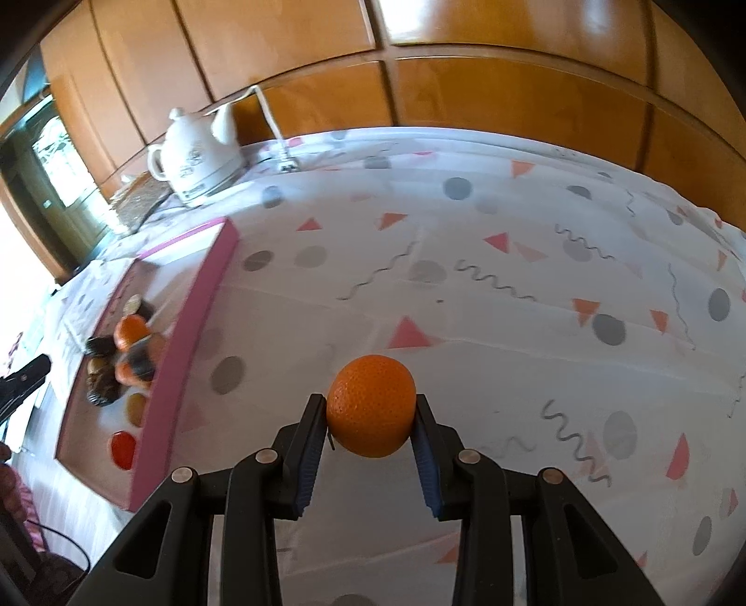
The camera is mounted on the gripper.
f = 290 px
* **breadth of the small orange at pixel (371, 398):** 1.3 inches
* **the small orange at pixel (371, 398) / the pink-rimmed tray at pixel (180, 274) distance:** 11.9 inches
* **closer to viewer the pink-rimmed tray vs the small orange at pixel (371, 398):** the small orange
